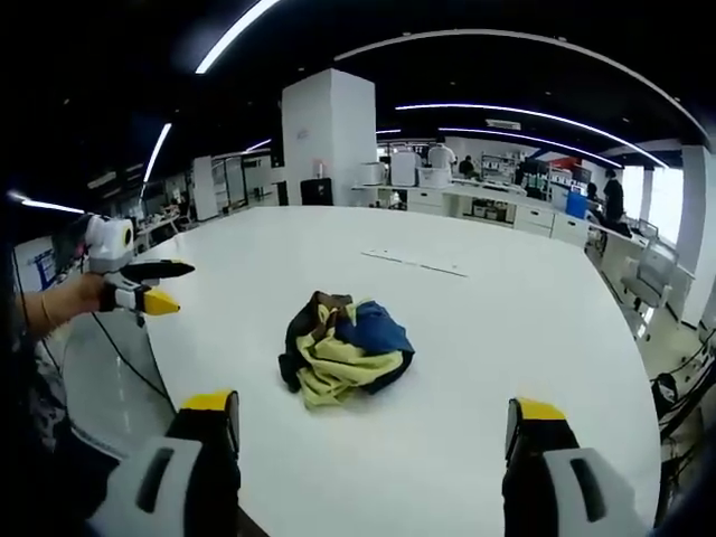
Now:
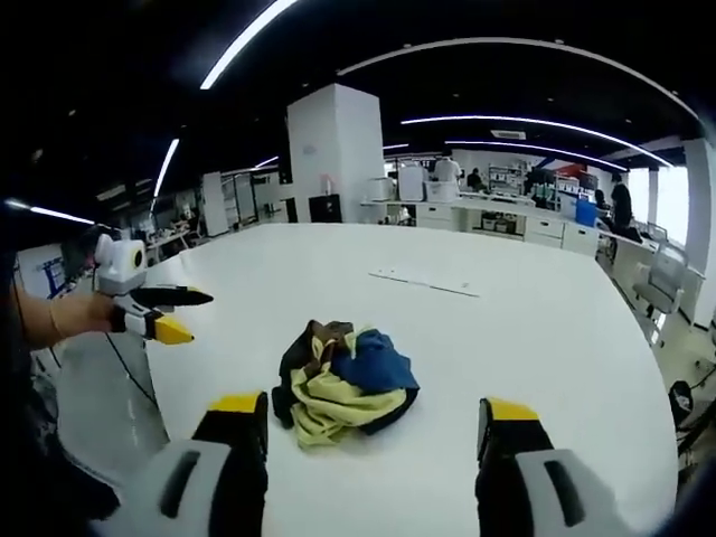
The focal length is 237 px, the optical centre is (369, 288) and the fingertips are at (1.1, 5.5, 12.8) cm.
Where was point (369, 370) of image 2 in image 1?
[370, 335]
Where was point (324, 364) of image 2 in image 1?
[329, 329]
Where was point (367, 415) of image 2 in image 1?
[370, 374]
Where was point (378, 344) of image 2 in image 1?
[377, 311]
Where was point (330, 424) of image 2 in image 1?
[336, 384]
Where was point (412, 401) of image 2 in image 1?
[408, 364]
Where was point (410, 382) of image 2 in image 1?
[406, 345]
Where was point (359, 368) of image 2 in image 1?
[361, 333]
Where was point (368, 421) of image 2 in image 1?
[371, 380]
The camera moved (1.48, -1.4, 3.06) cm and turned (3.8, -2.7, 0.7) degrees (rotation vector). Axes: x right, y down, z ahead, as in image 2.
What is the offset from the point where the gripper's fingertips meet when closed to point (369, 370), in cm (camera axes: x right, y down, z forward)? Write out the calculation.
Match in image 1: (370, 335)
Lens distortion: too large to triangulate
Depth ≈ 23.0 cm
Right of the camera ≈ 0.0 cm
Down from the camera ≈ 8.4 cm
Offset = (right, down, depth) − fingertips = (0.0, 8.4, 23.0) − (1.1, 5.5, 12.8) = (-1.1, 2.9, 10.2) cm
Would the fingertips close on that exact spot? no
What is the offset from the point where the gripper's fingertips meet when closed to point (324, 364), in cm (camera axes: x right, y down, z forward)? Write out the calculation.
Match in image 1: (329, 329)
Lens distortion: too large to triangulate
Depth ≈ 24.2 cm
Right of the camera ≈ -4.8 cm
Down from the camera ≈ 8.2 cm
Offset = (right, down, depth) − fingertips = (-4.8, 8.2, 24.2) − (1.1, 5.5, 12.8) = (-5.9, 2.7, 11.4) cm
Would the fingertips close on that exact spot? no
